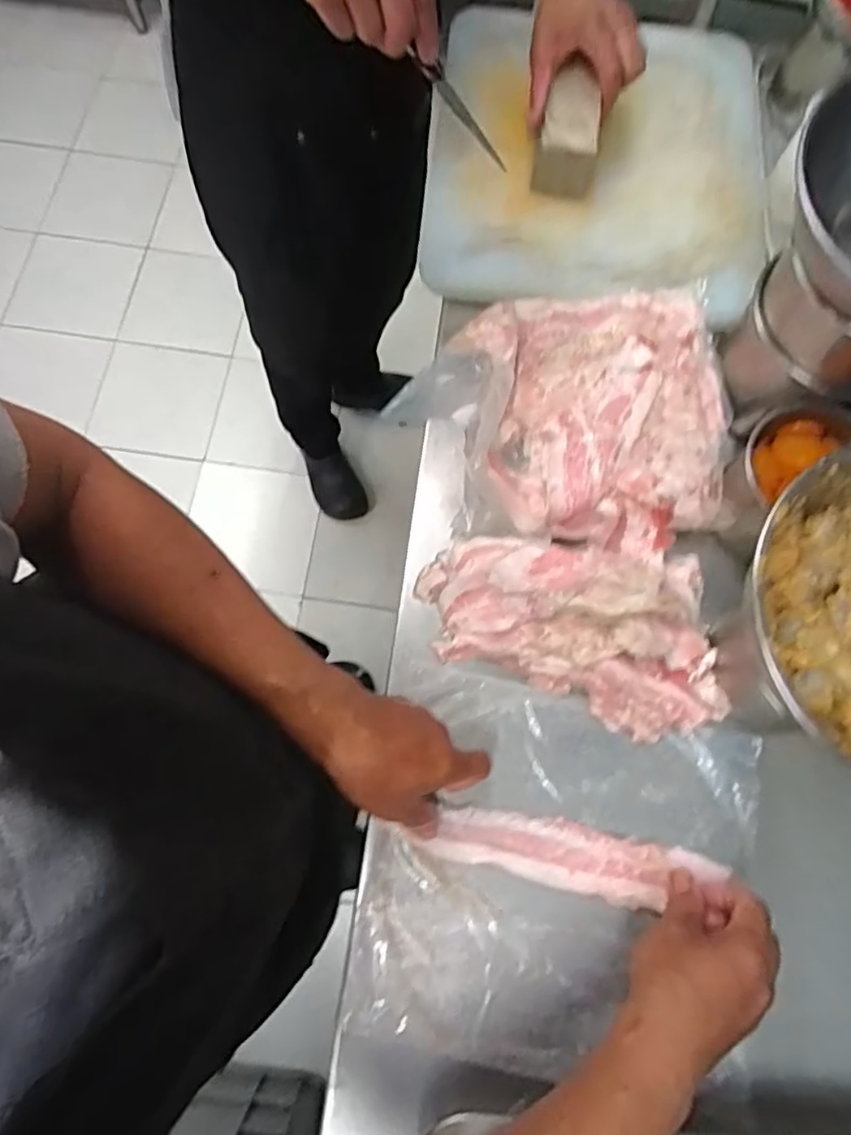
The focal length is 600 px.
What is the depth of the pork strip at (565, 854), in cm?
44.4
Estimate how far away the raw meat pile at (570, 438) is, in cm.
52.7
